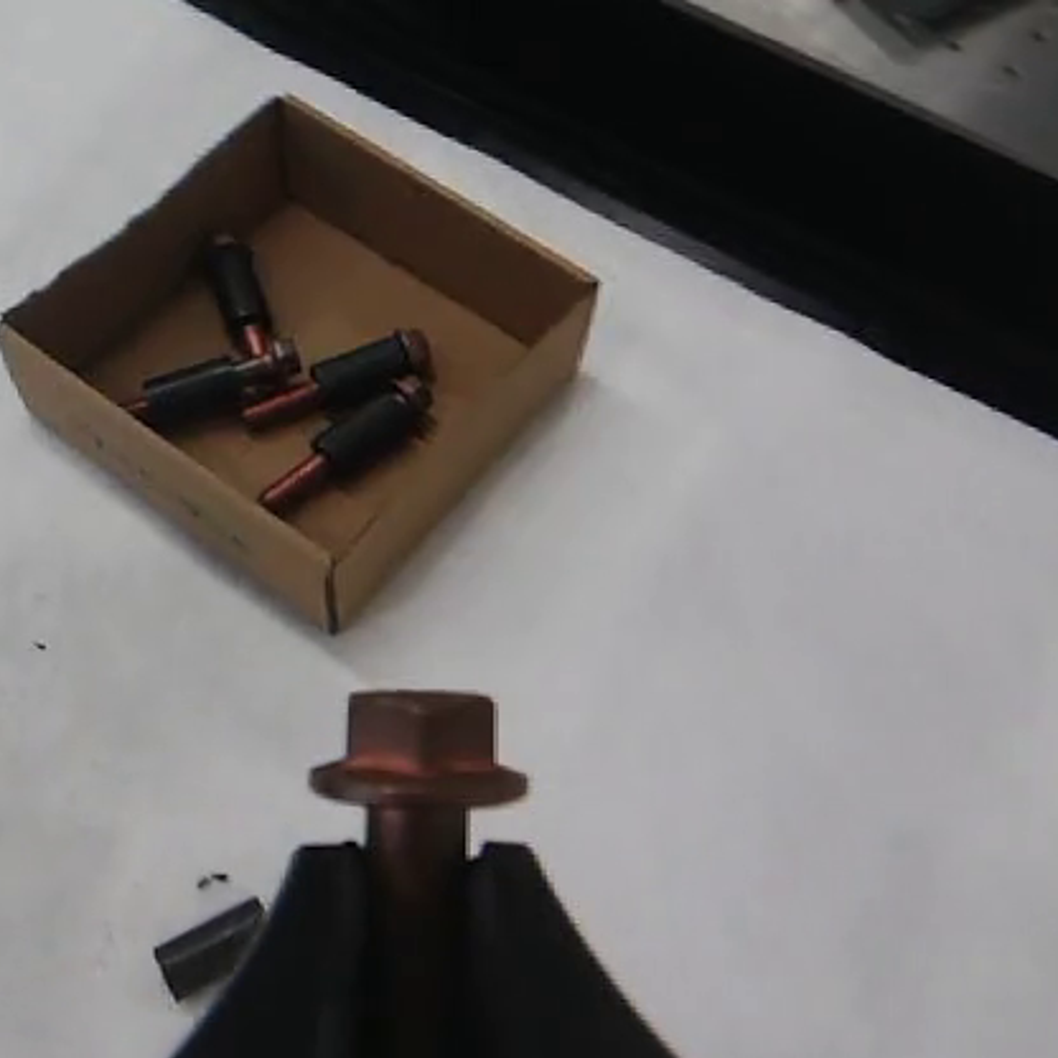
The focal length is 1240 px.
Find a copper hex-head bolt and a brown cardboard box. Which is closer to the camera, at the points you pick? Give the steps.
Copper hex-head bolt: pixel (420, 766), depth ≈ 10.8 cm
Brown cardboard box: pixel (164, 451), depth ≈ 40.2 cm
Depths: 10.8 < 40.2
Closer to the camera: copper hex-head bolt
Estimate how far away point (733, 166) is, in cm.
55.2
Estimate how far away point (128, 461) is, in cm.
42.9
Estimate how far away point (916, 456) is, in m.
0.467
